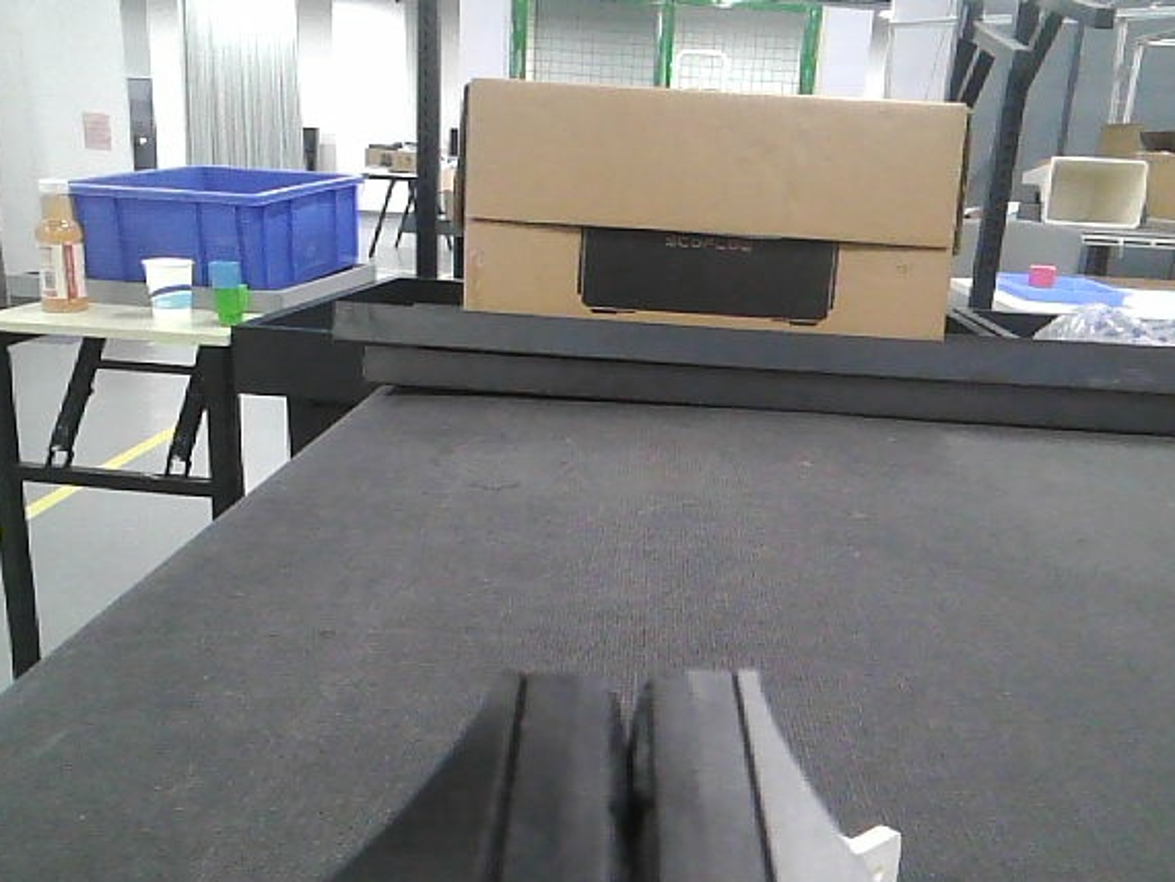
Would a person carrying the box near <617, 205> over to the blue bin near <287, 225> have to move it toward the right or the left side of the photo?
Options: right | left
left
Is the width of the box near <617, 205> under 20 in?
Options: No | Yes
Yes
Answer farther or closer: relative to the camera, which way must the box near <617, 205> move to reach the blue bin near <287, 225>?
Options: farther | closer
farther
